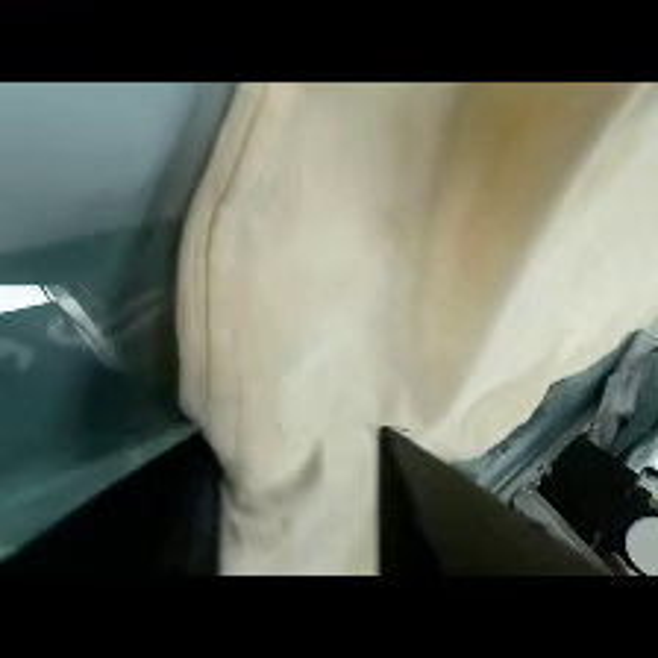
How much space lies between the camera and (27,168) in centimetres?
9.7

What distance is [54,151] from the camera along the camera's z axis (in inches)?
3.86

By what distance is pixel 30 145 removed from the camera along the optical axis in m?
0.095

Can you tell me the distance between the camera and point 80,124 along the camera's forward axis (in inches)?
3.86
